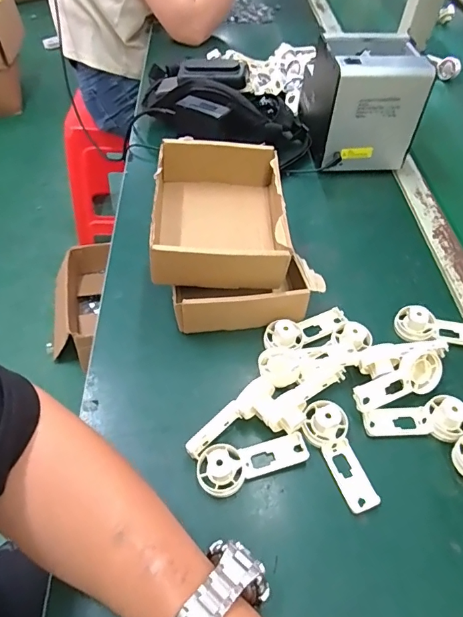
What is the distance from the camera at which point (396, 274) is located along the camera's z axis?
20.43 inches

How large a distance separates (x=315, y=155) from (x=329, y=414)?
429mm

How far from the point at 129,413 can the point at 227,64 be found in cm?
53.2

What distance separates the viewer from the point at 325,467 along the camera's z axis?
36.8 cm

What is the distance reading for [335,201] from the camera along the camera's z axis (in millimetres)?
604

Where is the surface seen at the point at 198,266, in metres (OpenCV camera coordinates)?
(-0.031, -0.039, 0.401)

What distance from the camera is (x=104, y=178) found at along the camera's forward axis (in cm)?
133.2

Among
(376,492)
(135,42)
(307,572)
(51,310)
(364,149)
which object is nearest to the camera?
(307,572)

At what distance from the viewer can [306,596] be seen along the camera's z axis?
0.310m

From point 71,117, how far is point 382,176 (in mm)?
980

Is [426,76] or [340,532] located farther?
[426,76]

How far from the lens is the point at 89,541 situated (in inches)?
10.92

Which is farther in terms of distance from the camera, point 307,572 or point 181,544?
point 307,572

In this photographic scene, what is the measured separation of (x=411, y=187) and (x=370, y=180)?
61mm

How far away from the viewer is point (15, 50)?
200.5 centimetres

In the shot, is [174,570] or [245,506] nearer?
[174,570]

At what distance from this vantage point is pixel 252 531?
33.8 cm

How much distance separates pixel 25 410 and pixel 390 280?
411 mm

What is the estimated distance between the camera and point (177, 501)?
354 millimetres

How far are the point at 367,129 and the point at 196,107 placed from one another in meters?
0.240

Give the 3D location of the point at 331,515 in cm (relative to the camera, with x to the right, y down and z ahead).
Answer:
(8.0, 16.6, 34.6)

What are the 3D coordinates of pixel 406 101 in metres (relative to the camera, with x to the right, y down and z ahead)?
(0.230, -0.271, 0.565)

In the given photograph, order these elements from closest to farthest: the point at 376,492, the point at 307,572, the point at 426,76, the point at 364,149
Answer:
1. the point at 307,572
2. the point at 376,492
3. the point at 426,76
4. the point at 364,149
